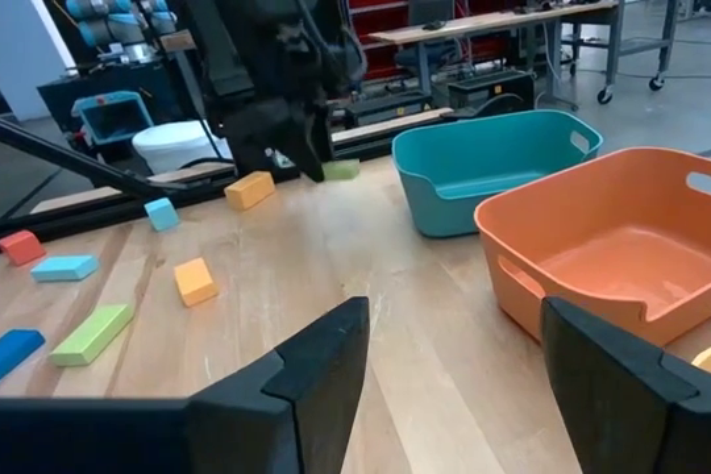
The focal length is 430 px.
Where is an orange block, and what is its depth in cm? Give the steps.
Location: (252, 188)
Edges: (228, 202), (272, 178)
Size in the image = √((272 − 228)² + (202 − 178)²) = 50 px
Actual size ≈ 6.8 cm
Depth = focal length × actual size / size in the image = 430 × 6.8 / 50 = 58.5 cm
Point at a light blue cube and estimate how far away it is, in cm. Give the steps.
Location: (59, 269)
Edges: (32, 268), (96, 268)
Size in the image = 96 − 32 = 64 px
Actual size ≈ 7.0 cm
Depth = focal length × actual size / size in the image = 430 × 7.0 / 64 = 47.0 cm
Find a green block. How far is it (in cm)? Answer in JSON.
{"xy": [88, 340], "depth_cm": 35.3}
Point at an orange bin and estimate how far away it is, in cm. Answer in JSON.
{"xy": [644, 235], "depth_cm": 39.5}
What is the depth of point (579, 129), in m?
0.470
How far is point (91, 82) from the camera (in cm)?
217.3
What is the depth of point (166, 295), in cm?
42.1
